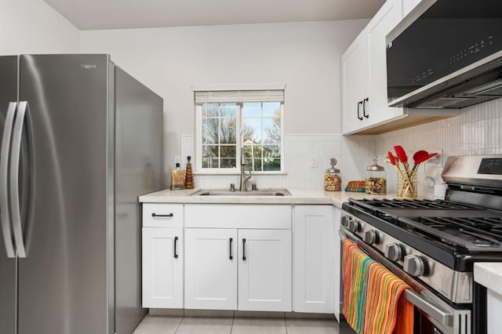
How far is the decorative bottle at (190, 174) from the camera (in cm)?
250.8
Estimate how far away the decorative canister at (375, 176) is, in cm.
197.9
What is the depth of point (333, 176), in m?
2.295
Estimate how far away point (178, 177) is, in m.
2.404
